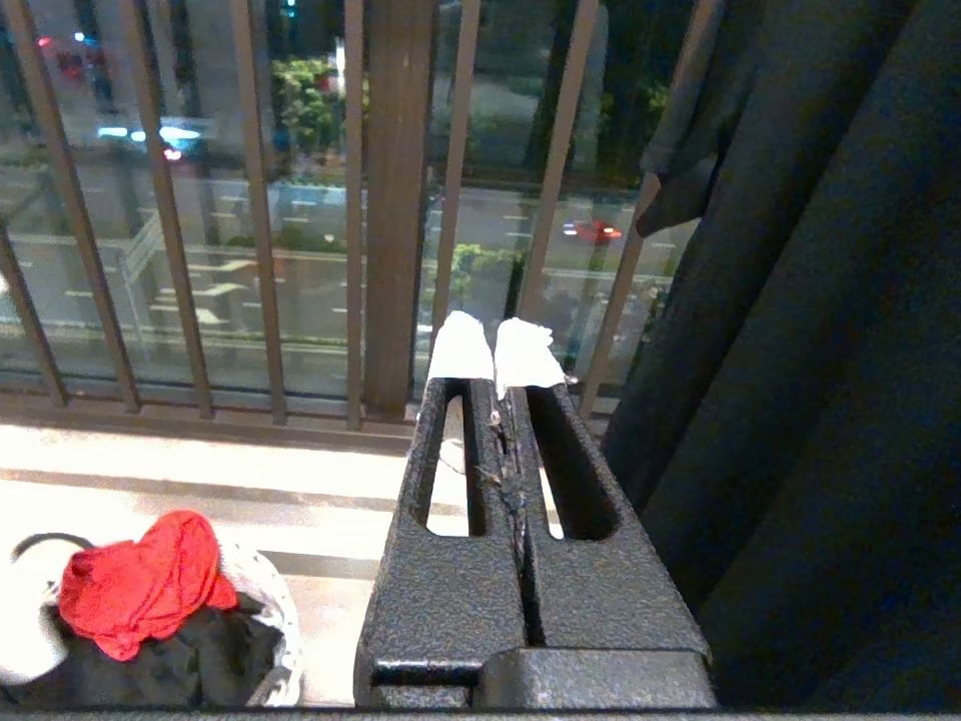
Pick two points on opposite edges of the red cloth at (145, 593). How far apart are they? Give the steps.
Real span ≈ 14.0 cm
Edges: (123, 541), (164, 637)
Apparent span = √((164 - 123)² + (637 - 541)²) = 104 px
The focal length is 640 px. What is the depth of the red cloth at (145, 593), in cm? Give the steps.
Depth = focal length · real span / apparent span = 640 · 14.0 / 104 = 86.2 cm
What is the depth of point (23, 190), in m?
0.936
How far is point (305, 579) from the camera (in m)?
1.208
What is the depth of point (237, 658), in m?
0.798
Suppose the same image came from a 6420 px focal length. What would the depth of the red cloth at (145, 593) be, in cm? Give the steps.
Depth = focal length · real span / apparent span = 6420 · 14.0 / 104 = 864.2 cm
